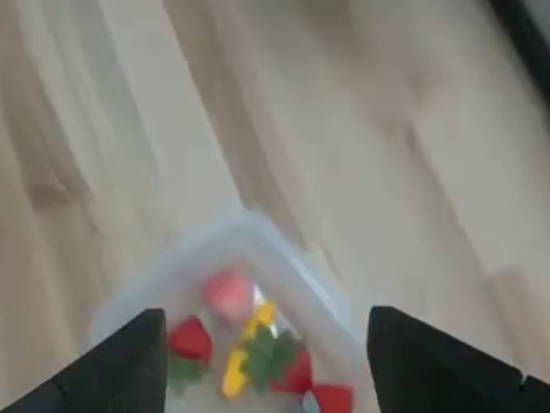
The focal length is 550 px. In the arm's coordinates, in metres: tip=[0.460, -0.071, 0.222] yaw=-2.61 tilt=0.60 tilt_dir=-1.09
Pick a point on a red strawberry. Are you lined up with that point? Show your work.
Red strawberry: pixel (190, 339)
Going straight down, the gripper lands at: (222, 355)
Offset right in the picture ≈ -0.018 m
Offset up in the picture ≈ 0.008 m
Picture right, in the arm's axes = (cos(yaw), sin(yaw)) = (cos(-2.61), sin(-2.61)) = (-0.862, -0.507)
Picture up, in the arm's axes = (-sin(yaw), cos(yaw)) = (0.507, -0.862)
Move = offset right * picture right + offset up * picture up = -0.018 * (-0.862, -0.507) + 0.008 * (0.507, -0.862) = (0.020, 0.002) m
Goal = tip + move = (0.460, -0.071) + (0.020, 0.002) = (0.480, -0.069) m
Distance to move = sqrt(0.020^2 + 0.002^2) = 0.02010 m
Lined up (within 0.02 m)? 0.02010 >= 0.02, so no
